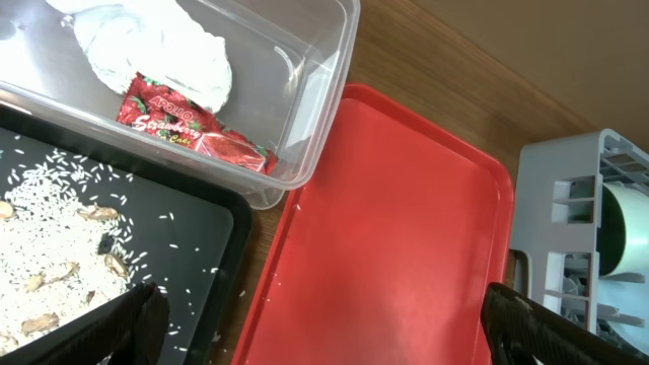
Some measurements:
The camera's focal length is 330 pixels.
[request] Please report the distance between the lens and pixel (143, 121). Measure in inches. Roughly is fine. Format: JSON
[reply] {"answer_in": 11}
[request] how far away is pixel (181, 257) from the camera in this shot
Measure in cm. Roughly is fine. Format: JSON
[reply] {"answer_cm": 29}
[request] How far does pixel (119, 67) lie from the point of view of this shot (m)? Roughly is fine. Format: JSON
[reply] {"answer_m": 0.27}
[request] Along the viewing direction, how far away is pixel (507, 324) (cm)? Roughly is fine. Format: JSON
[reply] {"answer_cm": 8}
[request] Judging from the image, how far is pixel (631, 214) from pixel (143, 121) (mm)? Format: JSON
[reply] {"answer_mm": 502}
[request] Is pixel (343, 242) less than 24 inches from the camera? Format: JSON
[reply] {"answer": true}
